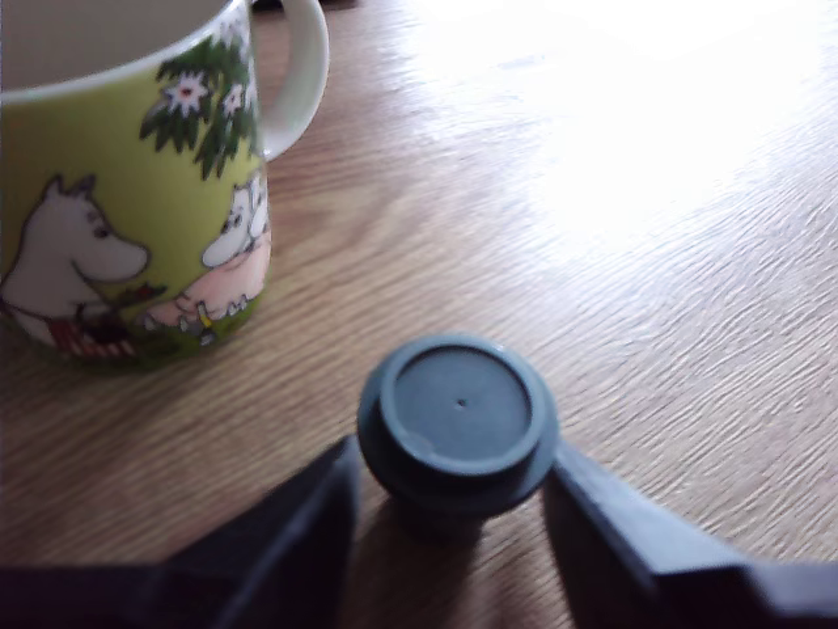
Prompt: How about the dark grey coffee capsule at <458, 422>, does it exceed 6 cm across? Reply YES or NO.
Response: NO

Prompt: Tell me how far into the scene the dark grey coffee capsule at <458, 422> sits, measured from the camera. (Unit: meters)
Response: Estimated at 0.101 m.

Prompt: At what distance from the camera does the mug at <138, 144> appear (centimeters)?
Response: Close to 10.4 cm.

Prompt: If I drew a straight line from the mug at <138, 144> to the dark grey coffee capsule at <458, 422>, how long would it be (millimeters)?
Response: The distance is about 73 mm.

